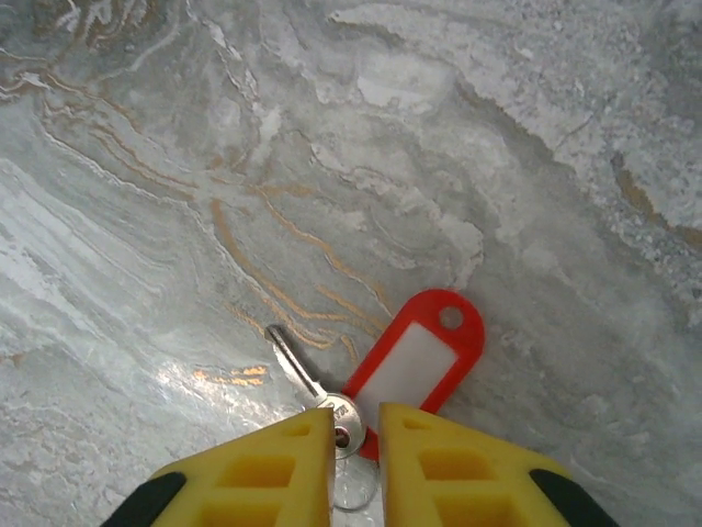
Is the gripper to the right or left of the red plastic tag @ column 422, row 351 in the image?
left

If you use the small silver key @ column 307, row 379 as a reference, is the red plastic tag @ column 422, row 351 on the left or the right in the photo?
right

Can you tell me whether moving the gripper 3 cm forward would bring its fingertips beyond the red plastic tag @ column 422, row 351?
yes

